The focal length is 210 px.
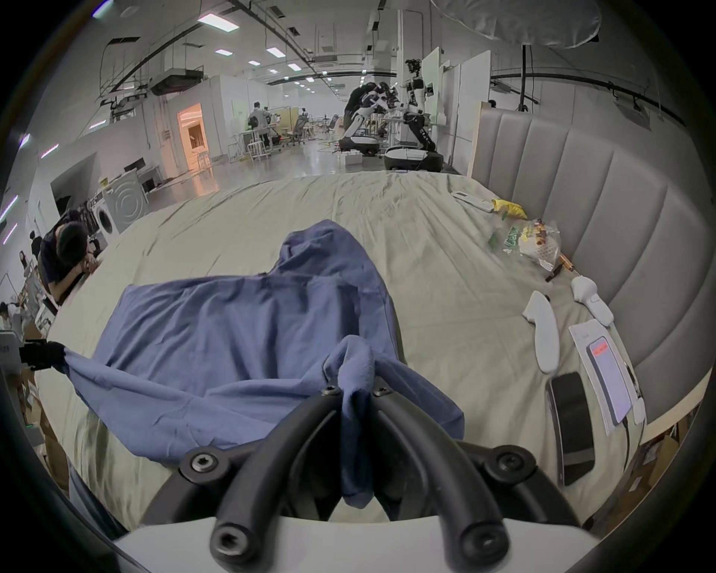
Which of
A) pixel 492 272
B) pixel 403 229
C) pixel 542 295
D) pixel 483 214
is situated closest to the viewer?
pixel 542 295

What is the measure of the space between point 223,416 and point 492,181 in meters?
0.98

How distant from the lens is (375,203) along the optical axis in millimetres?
559

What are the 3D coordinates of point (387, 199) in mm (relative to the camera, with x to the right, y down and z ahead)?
(85, -252, 578)

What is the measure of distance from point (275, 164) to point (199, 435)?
451.6 centimetres

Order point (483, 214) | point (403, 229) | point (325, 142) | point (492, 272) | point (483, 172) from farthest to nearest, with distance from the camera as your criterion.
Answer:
point (325, 142) → point (483, 172) → point (483, 214) → point (403, 229) → point (492, 272)

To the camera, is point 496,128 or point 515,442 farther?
point 496,128

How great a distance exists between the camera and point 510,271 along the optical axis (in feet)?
1.14

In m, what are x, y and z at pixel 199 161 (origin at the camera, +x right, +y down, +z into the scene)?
(-4.715, -3.714, 4.386)

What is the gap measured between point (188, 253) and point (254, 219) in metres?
0.20

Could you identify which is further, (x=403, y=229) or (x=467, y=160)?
(x=467, y=160)

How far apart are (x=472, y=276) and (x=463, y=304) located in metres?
0.07

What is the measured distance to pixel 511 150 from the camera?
49.9cm

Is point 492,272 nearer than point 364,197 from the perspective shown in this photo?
Yes

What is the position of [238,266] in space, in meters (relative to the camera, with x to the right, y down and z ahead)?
(-0.235, -0.040, 0.373)

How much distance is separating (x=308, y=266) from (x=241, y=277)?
124 mm

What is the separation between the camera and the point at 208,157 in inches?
178.96

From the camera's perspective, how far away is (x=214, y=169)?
4.19 metres

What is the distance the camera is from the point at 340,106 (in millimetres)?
4746

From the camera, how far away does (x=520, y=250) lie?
0.39 m

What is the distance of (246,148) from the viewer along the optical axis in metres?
4.76

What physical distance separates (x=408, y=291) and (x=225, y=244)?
1.396 ft

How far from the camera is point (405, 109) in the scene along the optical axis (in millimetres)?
1728
